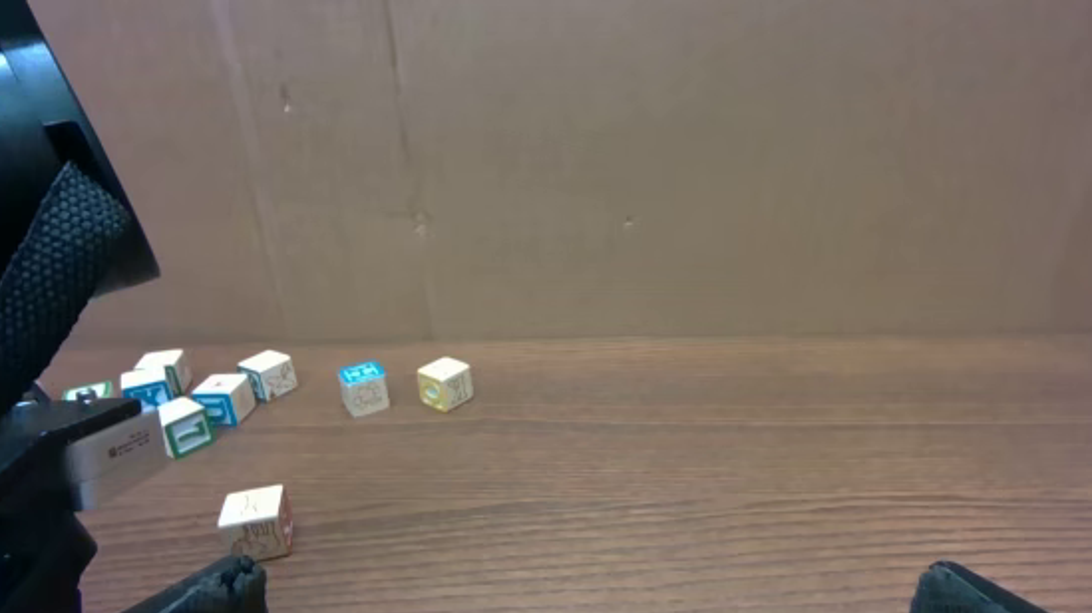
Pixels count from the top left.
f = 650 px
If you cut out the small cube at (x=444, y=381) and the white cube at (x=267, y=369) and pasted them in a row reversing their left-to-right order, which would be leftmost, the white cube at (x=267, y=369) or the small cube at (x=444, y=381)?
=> the small cube
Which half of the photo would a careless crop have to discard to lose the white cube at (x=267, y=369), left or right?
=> left
